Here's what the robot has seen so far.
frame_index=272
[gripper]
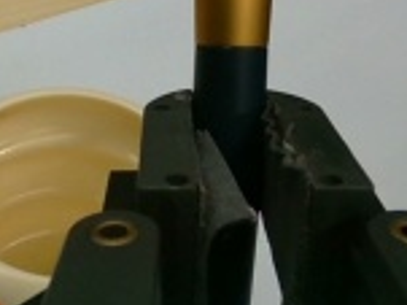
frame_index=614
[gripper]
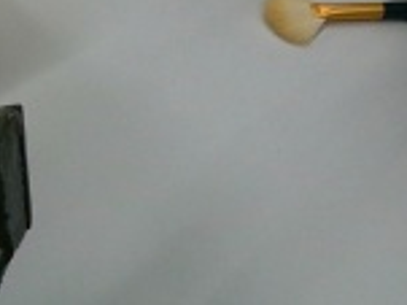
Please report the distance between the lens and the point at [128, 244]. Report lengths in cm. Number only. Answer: 18.8
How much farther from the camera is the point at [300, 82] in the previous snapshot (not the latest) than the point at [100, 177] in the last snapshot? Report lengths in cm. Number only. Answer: 22.9
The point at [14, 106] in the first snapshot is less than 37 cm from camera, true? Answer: Yes
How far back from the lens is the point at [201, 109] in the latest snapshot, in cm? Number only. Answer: 22.7
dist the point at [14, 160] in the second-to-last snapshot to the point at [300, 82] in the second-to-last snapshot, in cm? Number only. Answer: 25.3
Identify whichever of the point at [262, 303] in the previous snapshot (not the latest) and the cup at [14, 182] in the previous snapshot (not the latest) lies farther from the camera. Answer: point at [262, 303] in the previous snapshot (not the latest)
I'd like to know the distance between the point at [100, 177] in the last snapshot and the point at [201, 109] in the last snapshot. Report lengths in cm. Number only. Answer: 4.9
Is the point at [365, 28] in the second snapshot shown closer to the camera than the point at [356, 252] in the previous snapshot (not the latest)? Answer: No
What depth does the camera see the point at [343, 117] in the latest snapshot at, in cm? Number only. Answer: 23.7
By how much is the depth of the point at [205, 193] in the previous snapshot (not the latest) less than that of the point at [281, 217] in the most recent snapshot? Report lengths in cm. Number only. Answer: 12.0
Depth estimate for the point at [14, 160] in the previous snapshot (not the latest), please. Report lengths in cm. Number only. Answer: 23.1
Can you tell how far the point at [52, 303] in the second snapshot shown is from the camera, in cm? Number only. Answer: 17.2
